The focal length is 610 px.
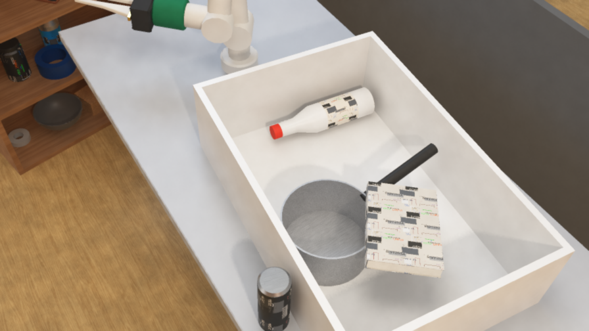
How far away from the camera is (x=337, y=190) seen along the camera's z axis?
1.134m

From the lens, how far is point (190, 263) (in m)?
1.800

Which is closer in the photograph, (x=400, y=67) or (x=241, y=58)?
(x=400, y=67)

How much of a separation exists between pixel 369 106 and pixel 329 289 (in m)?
0.434

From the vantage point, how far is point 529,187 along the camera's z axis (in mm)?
1434

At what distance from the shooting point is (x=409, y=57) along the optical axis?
1631 mm

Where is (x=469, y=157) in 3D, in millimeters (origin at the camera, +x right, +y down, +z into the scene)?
(314, -14, 1102)

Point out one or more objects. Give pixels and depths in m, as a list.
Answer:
- can [273, 299]: 0.929 m
- bottle [327, 113]: 1.285 m
- pot [335, 222]: 1.166 m
- book [403, 230]: 1.014 m

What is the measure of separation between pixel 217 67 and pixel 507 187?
29.04 inches

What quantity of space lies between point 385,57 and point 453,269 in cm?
44.5

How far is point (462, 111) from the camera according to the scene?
153.4 cm

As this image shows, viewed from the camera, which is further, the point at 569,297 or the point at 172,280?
the point at 172,280

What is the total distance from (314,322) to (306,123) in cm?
47.6

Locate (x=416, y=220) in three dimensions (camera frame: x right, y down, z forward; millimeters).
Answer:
(206, 93, 1033)

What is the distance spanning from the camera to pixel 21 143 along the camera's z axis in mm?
2036

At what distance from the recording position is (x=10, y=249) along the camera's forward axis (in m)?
1.810

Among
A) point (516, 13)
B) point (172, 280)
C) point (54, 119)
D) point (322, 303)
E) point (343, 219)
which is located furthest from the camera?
point (54, 119)

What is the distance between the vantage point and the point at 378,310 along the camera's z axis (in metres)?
1.055
